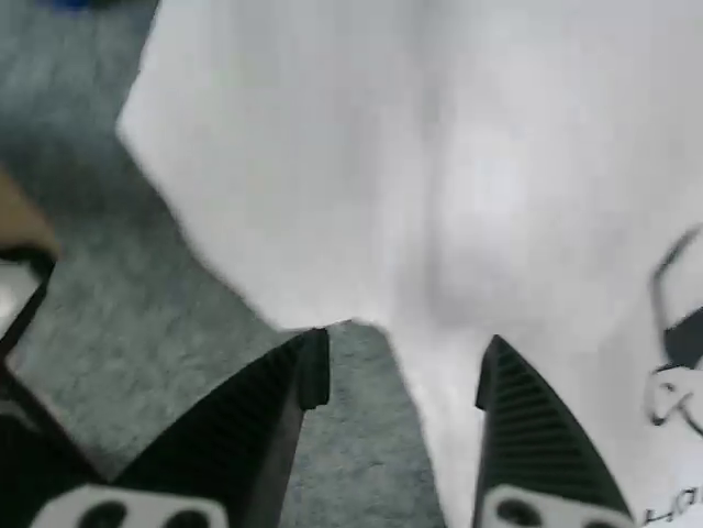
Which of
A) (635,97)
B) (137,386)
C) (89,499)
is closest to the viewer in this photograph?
(89,499)

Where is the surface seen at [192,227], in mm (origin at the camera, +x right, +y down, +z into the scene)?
(-59, -13, 172)

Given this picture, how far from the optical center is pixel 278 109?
0.15 metres

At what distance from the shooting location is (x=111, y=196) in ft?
0.55

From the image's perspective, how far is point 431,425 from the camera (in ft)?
0.70

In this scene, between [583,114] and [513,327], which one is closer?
[583,114]

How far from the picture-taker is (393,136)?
0.507 feet

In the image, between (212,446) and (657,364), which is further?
(657,364)

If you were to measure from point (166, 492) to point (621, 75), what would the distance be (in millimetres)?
154

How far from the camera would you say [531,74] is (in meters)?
0.14

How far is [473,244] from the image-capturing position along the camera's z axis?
171mm

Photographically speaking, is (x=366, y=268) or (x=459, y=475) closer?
(x=366, y=268)

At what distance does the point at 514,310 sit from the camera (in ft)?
0.60

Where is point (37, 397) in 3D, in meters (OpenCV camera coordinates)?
(-0.140, 0.057, 0.214)

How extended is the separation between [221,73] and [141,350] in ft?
0.38

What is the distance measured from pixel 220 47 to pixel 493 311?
127 millimetres

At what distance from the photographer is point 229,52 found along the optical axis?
145 millimetres

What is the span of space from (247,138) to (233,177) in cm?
1.4

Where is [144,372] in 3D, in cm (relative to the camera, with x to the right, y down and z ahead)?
(-9.0, 4.4, 20.5)

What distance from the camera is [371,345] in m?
0.19

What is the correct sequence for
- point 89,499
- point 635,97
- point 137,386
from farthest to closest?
point 137,386
point 635,97
point 89,499
